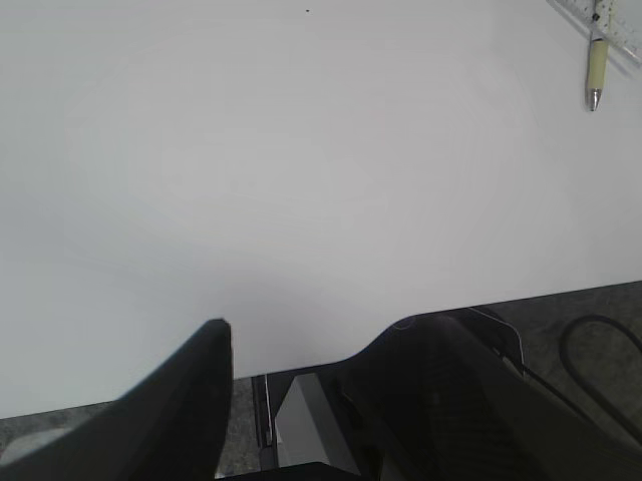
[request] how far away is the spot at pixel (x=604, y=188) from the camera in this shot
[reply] Roughly 38.4 centimetres.
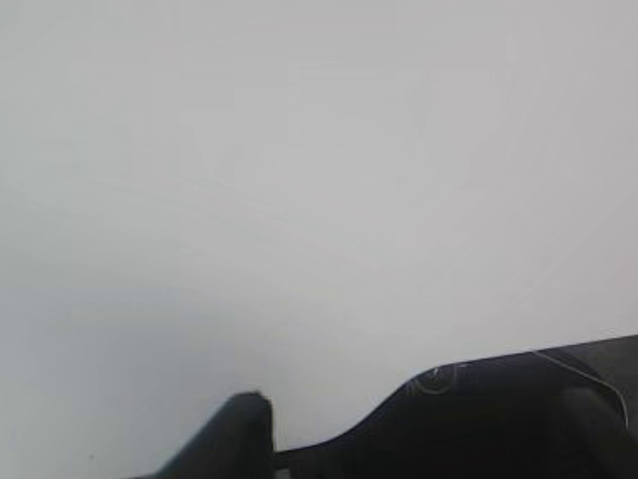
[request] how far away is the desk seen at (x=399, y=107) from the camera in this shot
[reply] Roughly 35.6 centimetres.
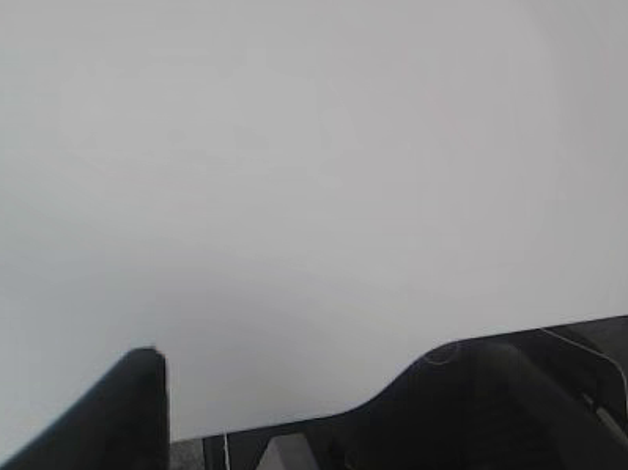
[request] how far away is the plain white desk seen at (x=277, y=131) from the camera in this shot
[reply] Roughly 34.7 centimetres.
